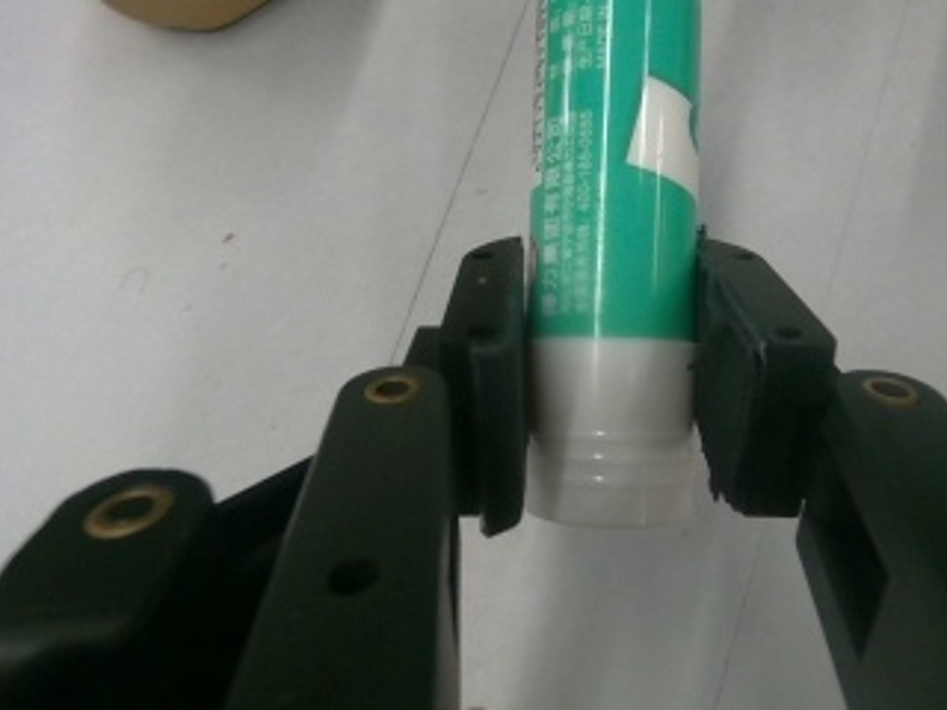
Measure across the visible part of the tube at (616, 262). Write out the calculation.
Physical span ≈ 2.1 cm
Endpoints: (533, 261), (693, 263)
Span in the image = √((693 − 533)² + (263 − 261)²) = 160 px
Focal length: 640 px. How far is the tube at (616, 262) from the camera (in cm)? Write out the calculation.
Distance = focal length × physical span / span in the image = 640 × 2.1 / 160 = 8.4 cm
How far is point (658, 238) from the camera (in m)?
0.082
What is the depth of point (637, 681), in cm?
13.6
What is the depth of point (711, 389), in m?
0.081
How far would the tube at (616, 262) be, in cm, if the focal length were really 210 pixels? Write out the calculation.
Distance = focal length × physical span / span in the image = 210 × 2.1 / 160 = 2.8 cm
